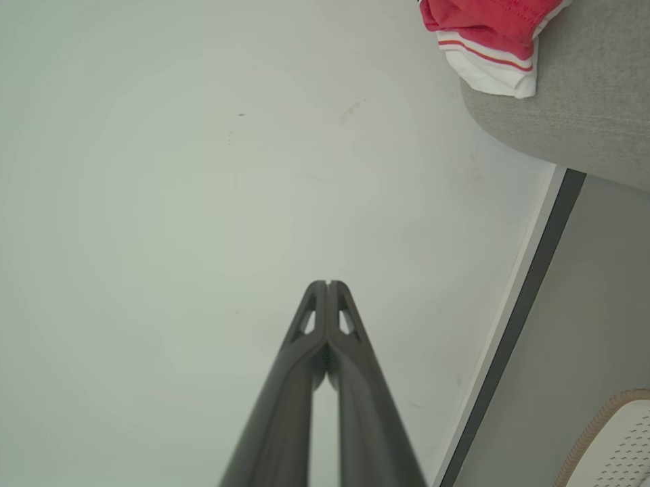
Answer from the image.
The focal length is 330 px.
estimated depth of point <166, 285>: 0.614 m.
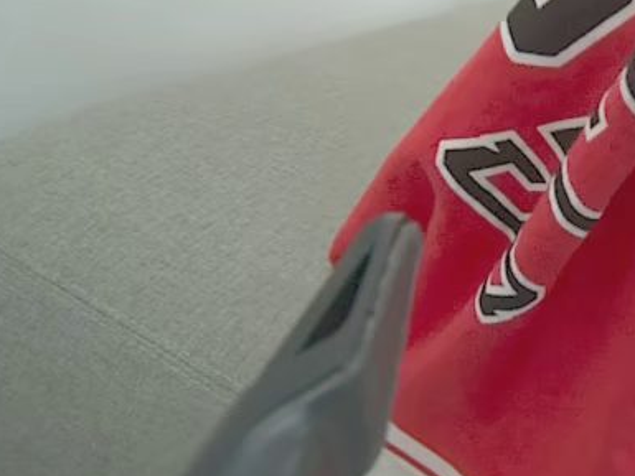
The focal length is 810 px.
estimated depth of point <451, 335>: 0.236 m.
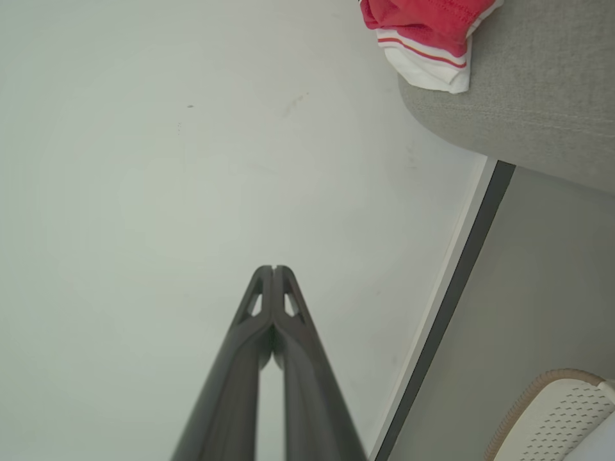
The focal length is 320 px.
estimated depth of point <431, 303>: 0.712 m.
